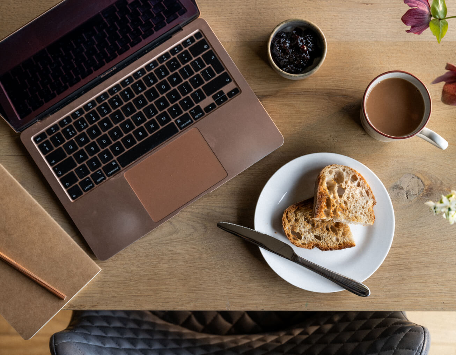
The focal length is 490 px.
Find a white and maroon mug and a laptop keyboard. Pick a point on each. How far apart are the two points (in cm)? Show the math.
White and maroon mug: pixel (420, 127), depth ≈ 61.6 cm
Laptop keyboard: pixel (135, 115), depth ≈ 66.2 cm
Offset in the image plane ≈ 36.7 cm
Depth offset = 66.2 - 61.6 = 4.6 cm
Distance = sqrt(offset in the image plane^2 + depth offset^2) = sqrt(36.7^2 + 4.6^2) = 37.0 cm
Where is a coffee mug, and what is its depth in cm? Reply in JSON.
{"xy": [398, 108], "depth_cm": 63.5}
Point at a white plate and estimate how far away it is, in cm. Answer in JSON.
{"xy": [334, 261], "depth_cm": 66.3}
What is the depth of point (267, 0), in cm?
68.9
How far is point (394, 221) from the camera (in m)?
0.66
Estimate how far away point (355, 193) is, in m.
0.65
